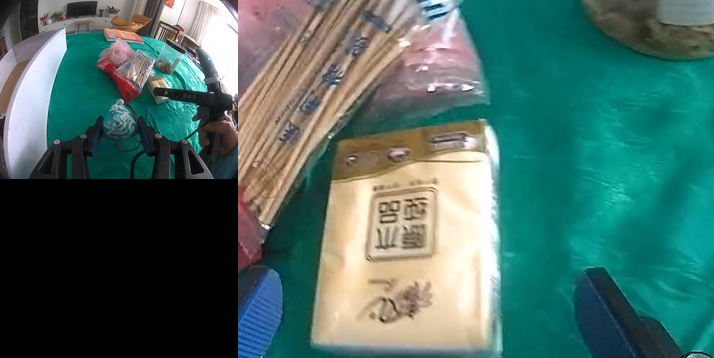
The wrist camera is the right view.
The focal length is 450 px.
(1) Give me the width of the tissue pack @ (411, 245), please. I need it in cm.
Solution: 5.6
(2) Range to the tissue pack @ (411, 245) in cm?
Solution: 13.1
